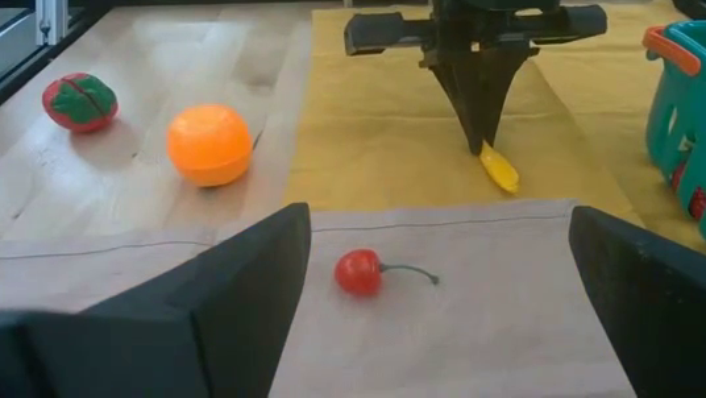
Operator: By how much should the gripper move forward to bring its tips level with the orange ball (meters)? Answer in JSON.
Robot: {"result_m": 0.159}
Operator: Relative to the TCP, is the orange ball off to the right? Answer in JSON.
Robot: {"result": false}
